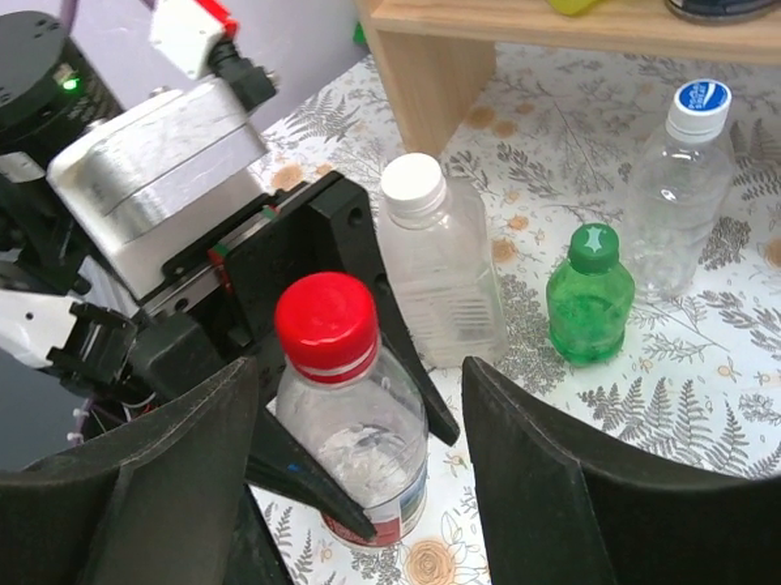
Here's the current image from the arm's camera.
Would the horizontal pixel coordinate of the centre be smaller than that of the small green bottle seen at (590, 291)? -> Yes.
In OpenGL-style texture coordinates with v = 0 at the bottom of the image, which has the greater v, the small green bottle seen at (590, 291) or the white cap seen at (698, 114)? -> The white cap.
In a horizontally flipped print of this photo, which half, right or left, should you tell a friend to check for the green cap seen at (593, 246)? -> Left.
